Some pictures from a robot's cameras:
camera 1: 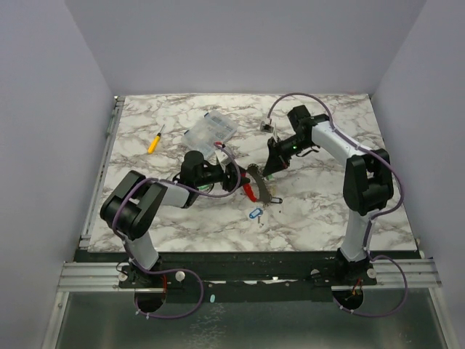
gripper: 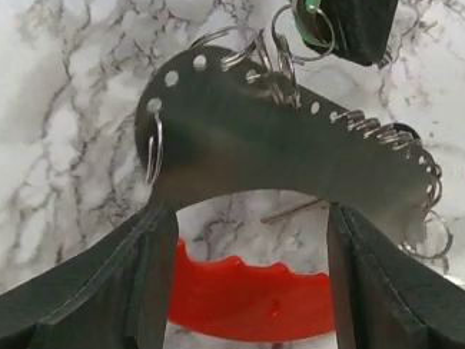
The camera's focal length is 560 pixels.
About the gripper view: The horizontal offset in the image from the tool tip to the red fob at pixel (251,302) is 0.2 cm to the left.
